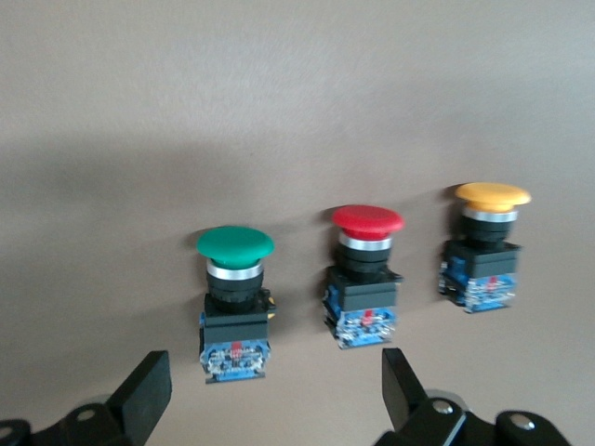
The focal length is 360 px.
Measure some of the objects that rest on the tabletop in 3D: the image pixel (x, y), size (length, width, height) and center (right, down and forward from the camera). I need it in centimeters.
- green push button: [229, 247], [3.5, 1.5, 3.0], [-3.2, 1.2, 18.4] cm
- red push button: [359, 222], [3.3, 1.6, 3.4], [3.5, -0.1, 19.8] cm
- yellow push button: [481, 196], [3.4, 1.6, 3.1], [11.3, -1.7, 21.7] cm

